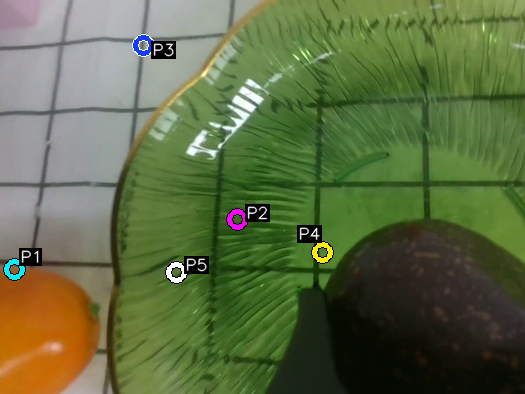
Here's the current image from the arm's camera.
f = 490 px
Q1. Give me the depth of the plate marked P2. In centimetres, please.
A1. 24.0 cm

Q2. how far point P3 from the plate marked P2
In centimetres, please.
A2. 12.1 cm

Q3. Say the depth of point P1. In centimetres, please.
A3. 21.5 cm

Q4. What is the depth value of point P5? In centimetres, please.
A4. 22.2 cm

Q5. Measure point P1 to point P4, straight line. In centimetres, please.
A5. 13.7 cm

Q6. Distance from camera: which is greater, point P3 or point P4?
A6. Point P3

